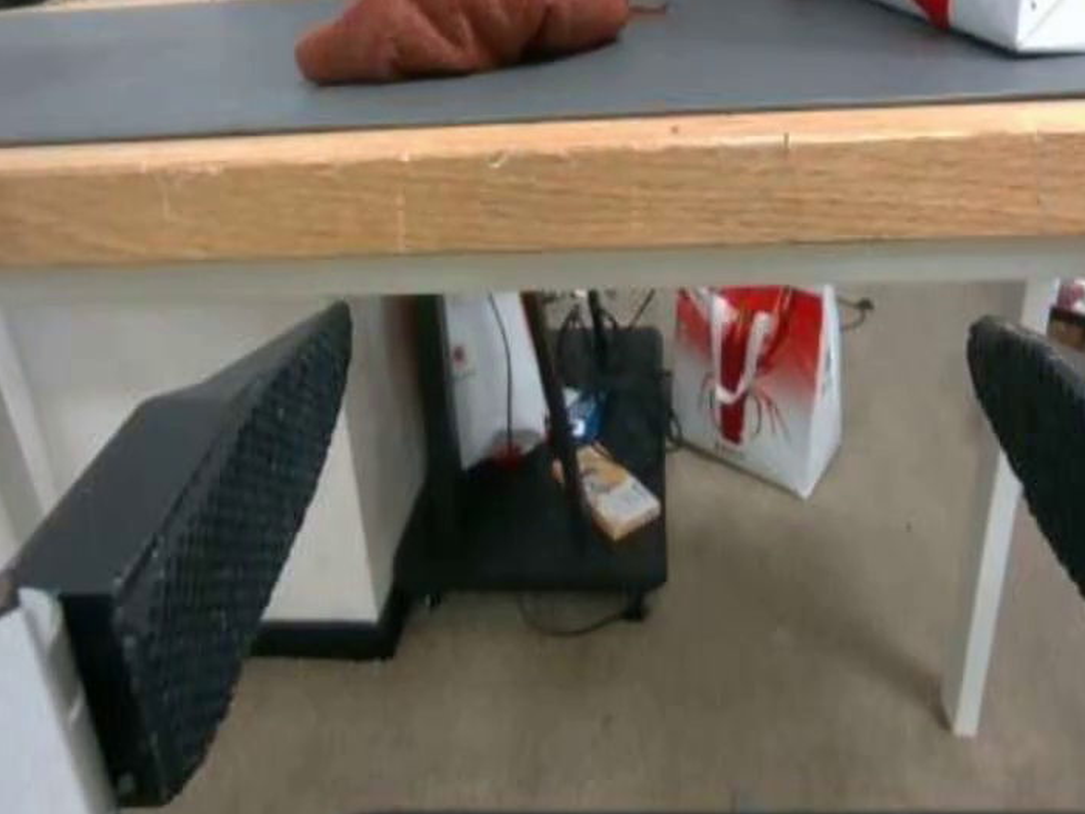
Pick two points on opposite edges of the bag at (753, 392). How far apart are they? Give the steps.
Real span ≈ 32.4 cm
Edge pixels: (672, 392), (839, 392)
Span in the image = 839 - 672 = 167 px
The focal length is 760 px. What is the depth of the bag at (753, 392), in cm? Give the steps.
Distance from the camera = focal length * real span / span in the image = 760 * 32.4 / 167 = 147.4 cm
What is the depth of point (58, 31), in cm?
49.2
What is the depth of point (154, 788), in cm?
7.1
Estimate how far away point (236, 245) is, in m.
0.212
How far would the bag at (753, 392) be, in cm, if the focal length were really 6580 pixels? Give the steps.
Distance from the camera = focal length * real span / span in the image = 6580 * 32.4 / 167 = 1276.6 cm
